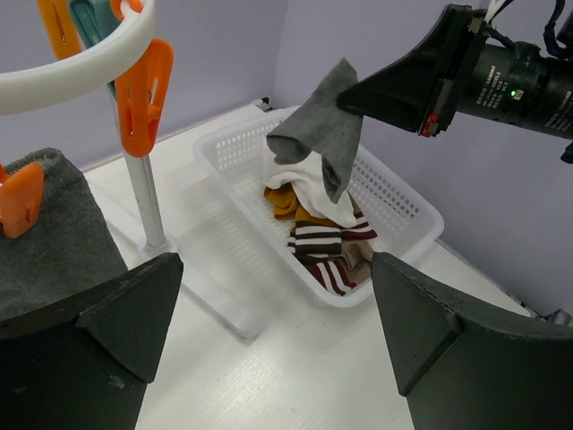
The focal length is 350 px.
[request] Gripper needs to go left or right to reach the brown striped sock seen at (318, 245)?
[reply] Right.
[request] Give the horizontal offset in the image from the fingertips to the white sock seen at (313, 184). Don't use digits.
[reply] Five centimetres to the right.
[request] Does the grey cloth seen at (55, 237) lie closer than 23 centimetres to the tips of the claw?
[reply] Yes.
[request] What distance along the pointing axis separates the jaws from the brown striped sock seen at (318, 245)? Don't use digits.
[reply] Twenty-four centimetres.
[request] What forward advance puts the fingertips level with the orange clip seen at (143, 85)? Don't use digits.
[reply] Seven centimetres.
[request] For this image, determine the depth of the white sock seen at (313, 184). Don't use digits.
[reply] Fifty-eight centimetres.
[request] Sideways distance, fingertips to the orange clip seen at (143, 85)? Don't use digits.
[reply] Six centimetres to the left.
